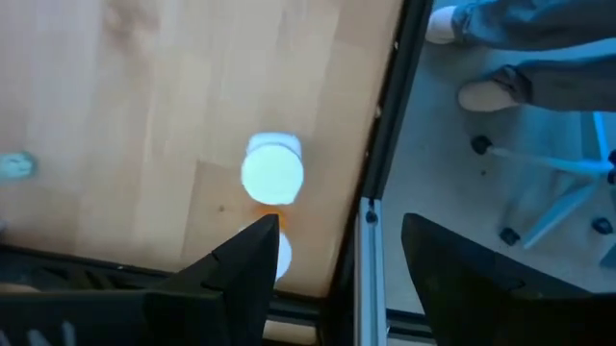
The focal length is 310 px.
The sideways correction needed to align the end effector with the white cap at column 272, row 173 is 3.4 centimeters to the left.
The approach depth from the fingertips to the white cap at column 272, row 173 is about 8.9 centimeters.
